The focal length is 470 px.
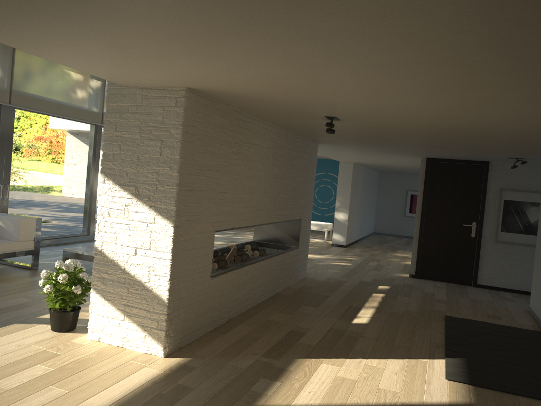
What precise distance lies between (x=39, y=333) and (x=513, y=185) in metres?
6.57

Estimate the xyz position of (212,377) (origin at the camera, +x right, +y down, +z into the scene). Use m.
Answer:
(-0.39, 1.21, 3.13)

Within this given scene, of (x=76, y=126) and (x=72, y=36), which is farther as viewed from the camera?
(x=76, y=126)

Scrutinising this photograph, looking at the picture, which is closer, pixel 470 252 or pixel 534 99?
pixel 534 99

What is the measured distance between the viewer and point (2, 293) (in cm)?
466

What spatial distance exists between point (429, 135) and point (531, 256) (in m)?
3.55

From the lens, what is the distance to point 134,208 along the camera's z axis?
11.4 ft

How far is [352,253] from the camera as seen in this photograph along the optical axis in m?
9.86

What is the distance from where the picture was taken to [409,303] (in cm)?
577

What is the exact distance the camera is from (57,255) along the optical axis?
6840mm

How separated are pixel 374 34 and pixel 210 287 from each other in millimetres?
2719

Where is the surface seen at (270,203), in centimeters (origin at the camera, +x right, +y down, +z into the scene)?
(0, 8, 519)

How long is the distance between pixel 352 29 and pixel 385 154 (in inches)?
237

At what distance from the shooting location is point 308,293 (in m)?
5.82

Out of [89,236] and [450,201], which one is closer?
[450,201]

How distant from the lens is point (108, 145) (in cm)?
356

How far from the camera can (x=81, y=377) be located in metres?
2.96

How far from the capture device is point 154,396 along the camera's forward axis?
2.80m

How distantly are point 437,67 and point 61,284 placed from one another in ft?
10.2

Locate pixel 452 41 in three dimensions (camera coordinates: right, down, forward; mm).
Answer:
(722, -617, 1859)

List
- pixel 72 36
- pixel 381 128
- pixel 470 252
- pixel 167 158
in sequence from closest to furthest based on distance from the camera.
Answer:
1. pixel 72 36
2. pixel 167 158
3. pixel 381 128
4. pixel 470 252

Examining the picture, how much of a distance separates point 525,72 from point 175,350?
9.57 feet

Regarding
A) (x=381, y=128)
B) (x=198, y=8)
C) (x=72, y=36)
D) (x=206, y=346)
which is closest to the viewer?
(x=198, y=8)
